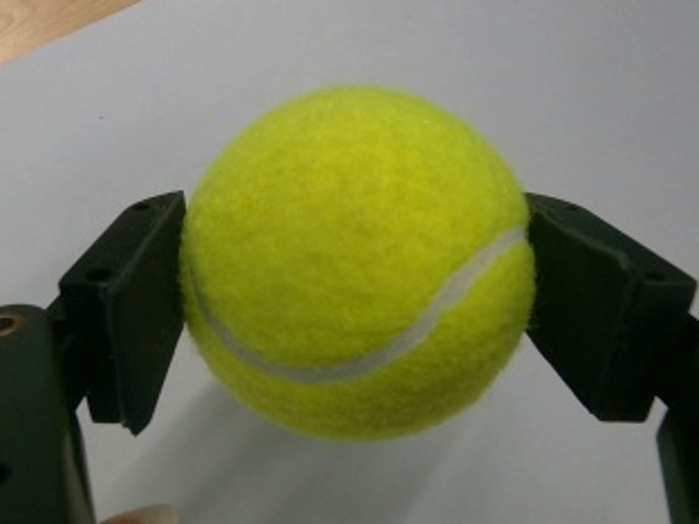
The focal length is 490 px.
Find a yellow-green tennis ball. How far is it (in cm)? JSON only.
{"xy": [359, 287], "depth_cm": 6.1}
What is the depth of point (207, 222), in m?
0.071
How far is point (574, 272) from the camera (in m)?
0.083
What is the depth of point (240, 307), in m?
0.066
